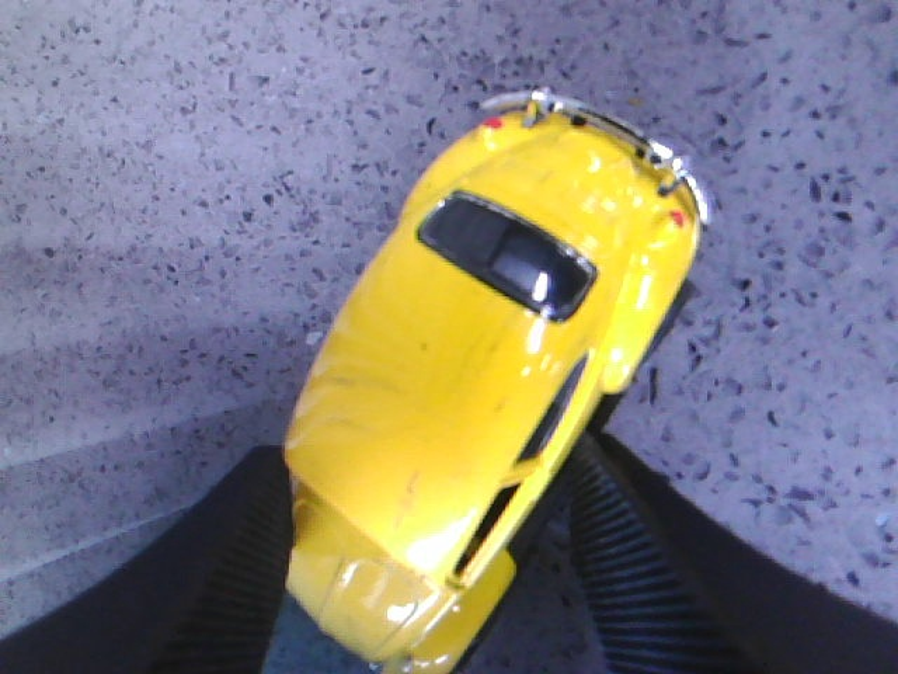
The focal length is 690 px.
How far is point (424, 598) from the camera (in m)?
0.105
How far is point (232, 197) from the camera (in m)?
0.178
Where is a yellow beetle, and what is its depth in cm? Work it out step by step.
Location: (515, 295)
Endpoints: (347, 303), (575, 438)
Apparent size = sqrt((575 - 347)^2 + (438 - 303)^2) = 265 px
Real size ≈ 4.1 cm
Distance = focal length * real size / apparent size = 690 * 4.1 / 265 = 10.7 cm
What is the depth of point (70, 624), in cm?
6.8
